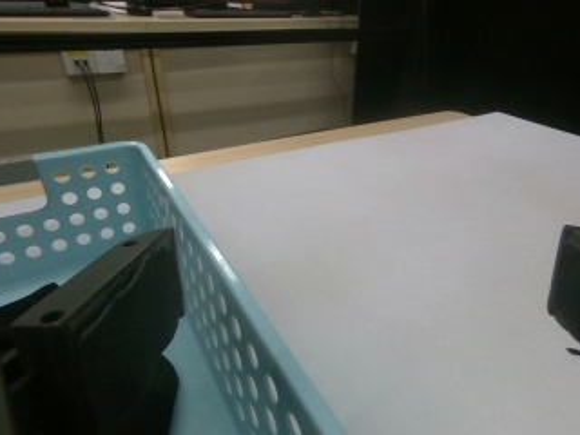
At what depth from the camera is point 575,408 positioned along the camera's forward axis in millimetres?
191

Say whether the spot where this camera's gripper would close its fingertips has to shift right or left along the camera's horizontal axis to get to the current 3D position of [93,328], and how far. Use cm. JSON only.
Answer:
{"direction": "left", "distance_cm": 5.0}

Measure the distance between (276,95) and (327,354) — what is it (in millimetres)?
1606

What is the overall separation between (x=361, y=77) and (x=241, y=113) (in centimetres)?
51.6

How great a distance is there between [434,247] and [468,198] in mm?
112

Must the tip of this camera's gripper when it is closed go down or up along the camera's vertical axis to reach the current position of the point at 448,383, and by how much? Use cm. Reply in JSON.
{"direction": "down", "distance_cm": 8.3}

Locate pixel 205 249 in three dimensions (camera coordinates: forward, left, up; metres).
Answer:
(0.170, 0.035, -0.013)

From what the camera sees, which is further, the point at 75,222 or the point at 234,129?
the point at 234,129

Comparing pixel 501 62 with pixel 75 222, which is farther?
pixel 501 62

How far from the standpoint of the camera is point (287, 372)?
0.101 meters

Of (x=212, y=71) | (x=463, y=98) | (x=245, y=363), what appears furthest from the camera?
(x=212, y=71)

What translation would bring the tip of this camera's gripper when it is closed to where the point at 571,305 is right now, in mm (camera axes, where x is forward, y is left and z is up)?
(-34, -40, -11)

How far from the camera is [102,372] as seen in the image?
0.213 ft

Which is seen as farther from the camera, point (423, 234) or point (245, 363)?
point (423, 234)

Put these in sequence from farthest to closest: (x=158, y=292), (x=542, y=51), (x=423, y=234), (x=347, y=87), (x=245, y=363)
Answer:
1. (x=347, y=87)
2. (x=542, y=51)
3. (x=423, y=234)
4. (x=245, y=363)
5. (x=158, y=292)

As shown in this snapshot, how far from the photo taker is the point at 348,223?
353 mm

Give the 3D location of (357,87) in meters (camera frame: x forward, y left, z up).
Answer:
(1.619, -0.284, 0.540)

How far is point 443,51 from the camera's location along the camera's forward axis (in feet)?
4.407

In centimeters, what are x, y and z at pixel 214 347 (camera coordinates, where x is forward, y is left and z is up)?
(19.2, 3.6, -6.2)

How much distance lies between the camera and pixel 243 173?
0.449 meters

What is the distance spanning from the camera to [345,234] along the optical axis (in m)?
0.337

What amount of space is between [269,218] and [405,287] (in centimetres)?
14.1

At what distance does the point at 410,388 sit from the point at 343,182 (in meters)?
0.259

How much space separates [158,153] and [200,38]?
1.922ft

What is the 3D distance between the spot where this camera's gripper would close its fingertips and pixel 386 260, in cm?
20.3

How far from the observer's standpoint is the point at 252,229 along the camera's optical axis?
346 millimetres

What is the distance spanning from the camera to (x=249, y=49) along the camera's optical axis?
155.5 cm
